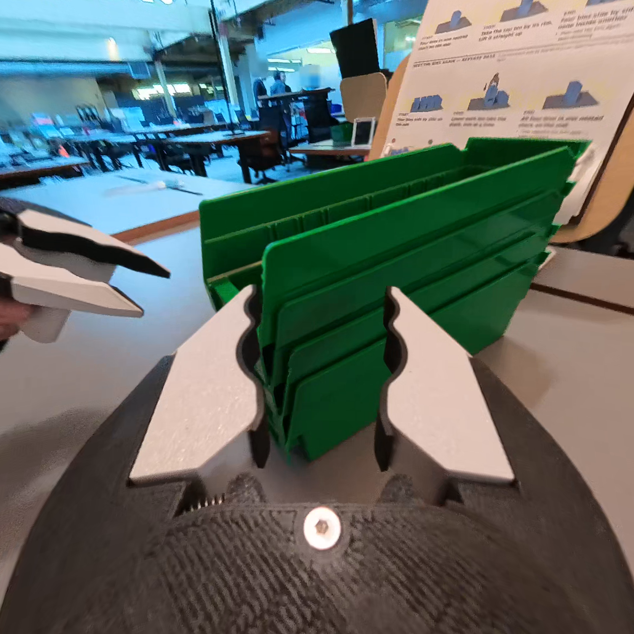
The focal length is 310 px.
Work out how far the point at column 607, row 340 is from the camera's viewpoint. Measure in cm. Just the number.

32.8

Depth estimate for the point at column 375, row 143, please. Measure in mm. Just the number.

502

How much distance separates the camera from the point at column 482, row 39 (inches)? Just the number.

15.4

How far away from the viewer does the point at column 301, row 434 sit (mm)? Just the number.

211

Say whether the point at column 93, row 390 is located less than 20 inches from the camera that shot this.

Yes.

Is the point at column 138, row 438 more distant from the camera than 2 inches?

Yes.

